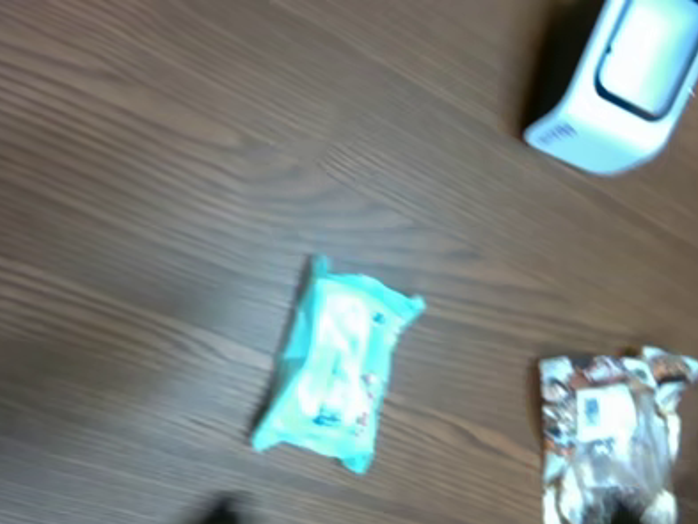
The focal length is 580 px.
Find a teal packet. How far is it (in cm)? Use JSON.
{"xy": [354, 313], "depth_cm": 37.2}
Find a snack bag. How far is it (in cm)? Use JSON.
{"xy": [610, 396], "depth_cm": 44.6}
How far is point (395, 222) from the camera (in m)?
0.404
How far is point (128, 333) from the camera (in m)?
0.345
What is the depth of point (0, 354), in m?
0.321
